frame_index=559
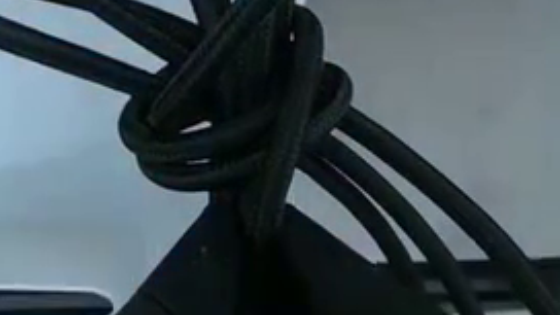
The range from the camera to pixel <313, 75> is 106 millimeters.
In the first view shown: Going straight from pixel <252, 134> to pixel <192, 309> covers 41 millimeters.
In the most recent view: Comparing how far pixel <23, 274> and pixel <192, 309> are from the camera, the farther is pixel <23, 274>.
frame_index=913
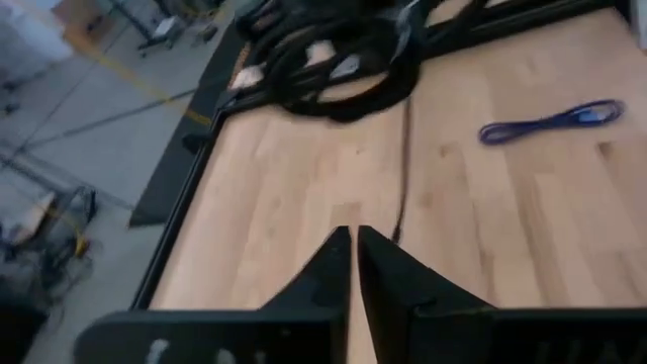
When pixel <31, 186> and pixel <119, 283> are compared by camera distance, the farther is pixel <31, 186>.
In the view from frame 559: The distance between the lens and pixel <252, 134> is 105 millimeters.
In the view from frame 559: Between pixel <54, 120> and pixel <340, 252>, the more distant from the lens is pixel <54, 120>.
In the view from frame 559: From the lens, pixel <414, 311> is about 71 millimeters away.
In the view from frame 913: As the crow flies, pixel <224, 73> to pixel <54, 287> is 2037 millimeters.
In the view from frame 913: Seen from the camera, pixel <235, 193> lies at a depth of 588 millimeters.
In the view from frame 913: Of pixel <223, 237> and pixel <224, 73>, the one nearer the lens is pixel <223, 237>.
